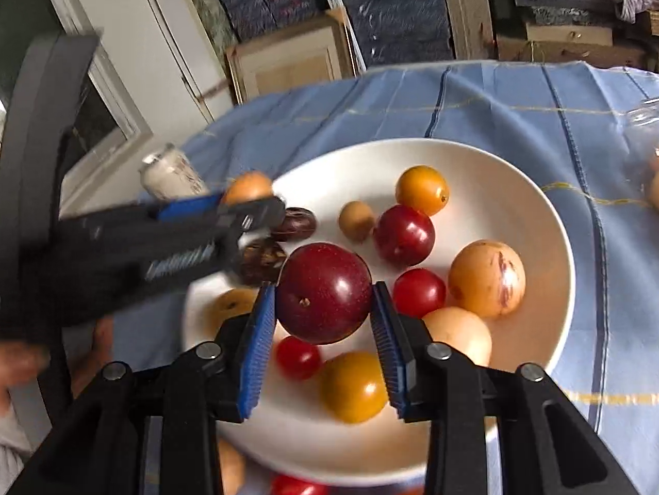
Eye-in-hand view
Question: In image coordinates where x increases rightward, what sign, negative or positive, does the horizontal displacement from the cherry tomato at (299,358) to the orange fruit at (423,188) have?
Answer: positive

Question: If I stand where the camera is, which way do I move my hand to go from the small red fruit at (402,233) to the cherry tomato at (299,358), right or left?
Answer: left

